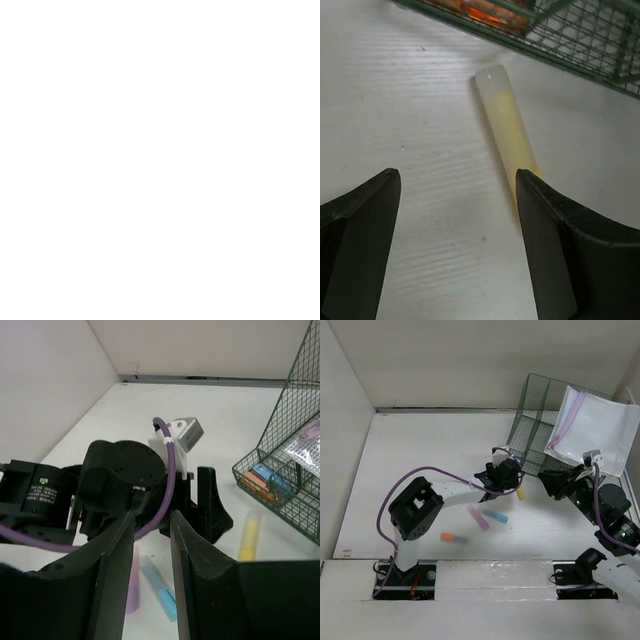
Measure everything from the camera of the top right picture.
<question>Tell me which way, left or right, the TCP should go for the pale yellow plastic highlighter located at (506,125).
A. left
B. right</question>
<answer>B. right</answer>
